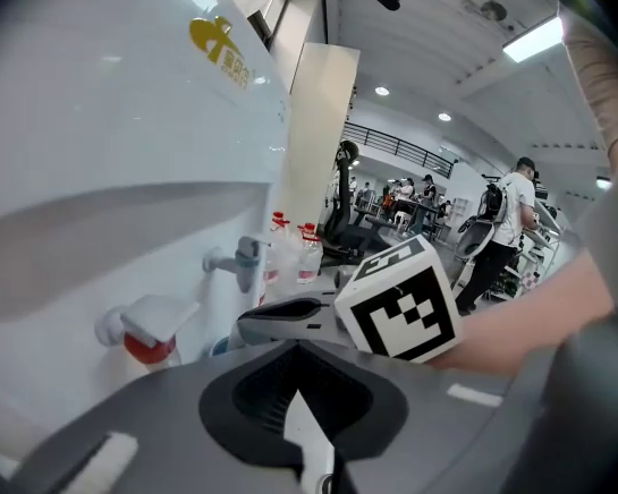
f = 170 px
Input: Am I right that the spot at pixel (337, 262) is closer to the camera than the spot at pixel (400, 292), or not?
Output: no
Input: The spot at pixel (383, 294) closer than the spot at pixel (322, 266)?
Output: yes
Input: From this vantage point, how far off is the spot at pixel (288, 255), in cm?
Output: 101.0 cm
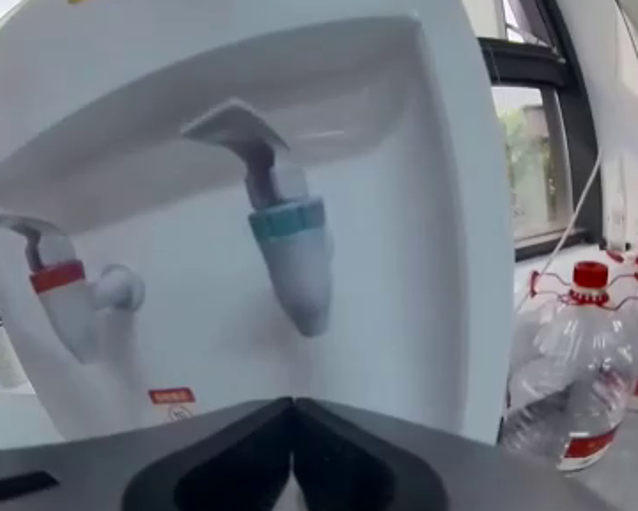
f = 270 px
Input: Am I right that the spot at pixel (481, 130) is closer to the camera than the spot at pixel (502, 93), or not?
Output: yes
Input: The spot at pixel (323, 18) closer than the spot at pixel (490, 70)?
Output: yes
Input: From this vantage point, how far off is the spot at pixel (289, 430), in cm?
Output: 9.7 cm
